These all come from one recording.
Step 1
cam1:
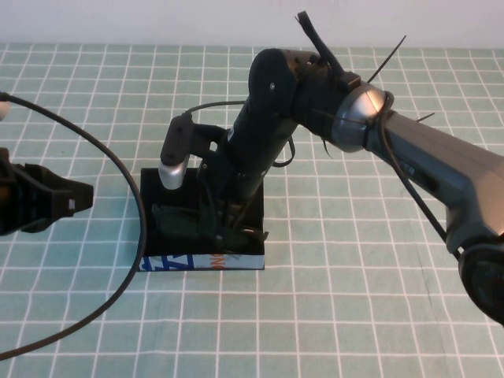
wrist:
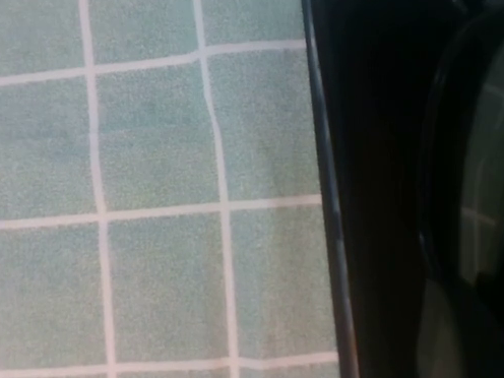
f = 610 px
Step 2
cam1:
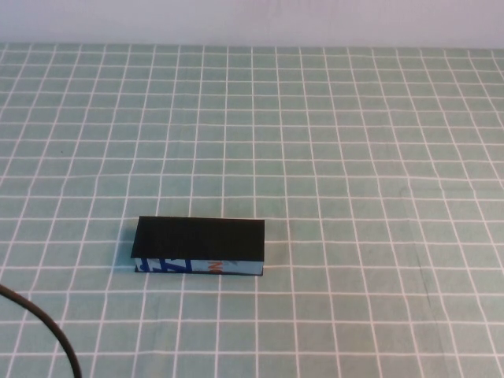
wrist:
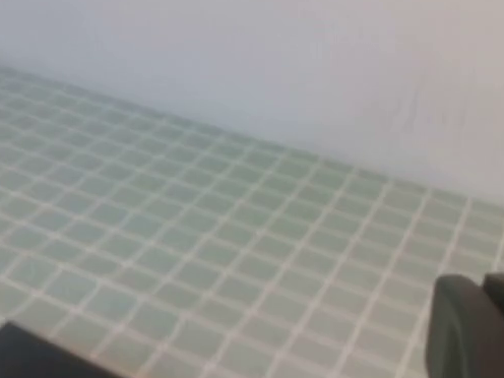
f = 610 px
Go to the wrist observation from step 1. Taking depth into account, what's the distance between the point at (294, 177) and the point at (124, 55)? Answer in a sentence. It's about 6.6 cm.
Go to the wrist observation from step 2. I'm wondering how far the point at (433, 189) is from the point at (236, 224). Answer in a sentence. I'd say 26.4 cm.
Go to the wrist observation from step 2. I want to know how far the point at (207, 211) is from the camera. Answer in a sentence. It's roughly 71.2 cm from the lens.
